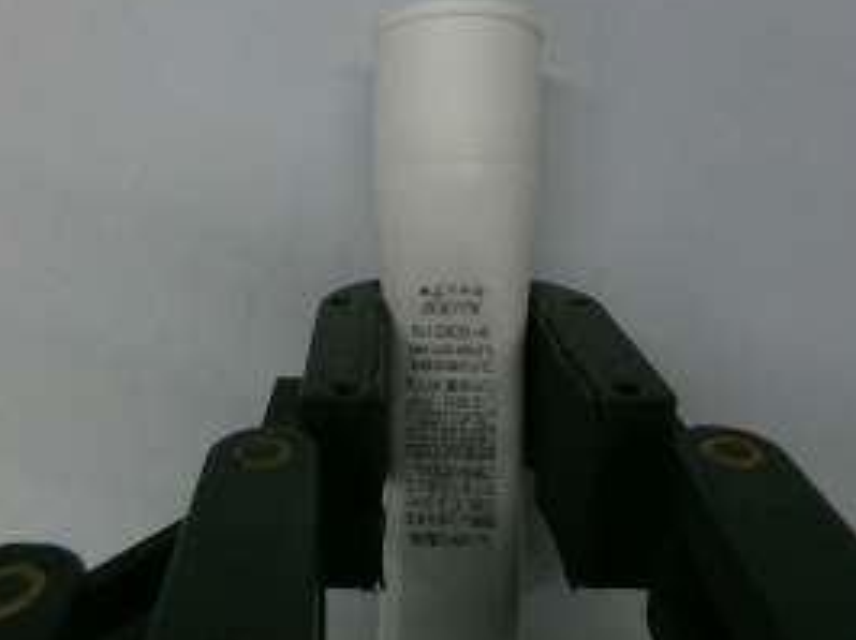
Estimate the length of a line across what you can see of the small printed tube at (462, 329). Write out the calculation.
Physical size ≈ 1.5 cm
Endpoints: (390, 329), (526, 329)
Apparent size = 526 − 390 = 136 px
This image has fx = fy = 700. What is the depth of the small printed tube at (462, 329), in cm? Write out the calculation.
Distance from the camera = focal length × physical size / apparent size = 700 × 1.5 / 136 = 7.7 cm
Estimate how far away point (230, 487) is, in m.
0.06
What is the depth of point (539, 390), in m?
0.08
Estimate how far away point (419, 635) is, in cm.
7.8
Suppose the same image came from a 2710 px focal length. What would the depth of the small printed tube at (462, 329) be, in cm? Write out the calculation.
Distance from the camera = focal length × physical size / apparent size = 2710 × 1.5 / 136 = 29.9 cm
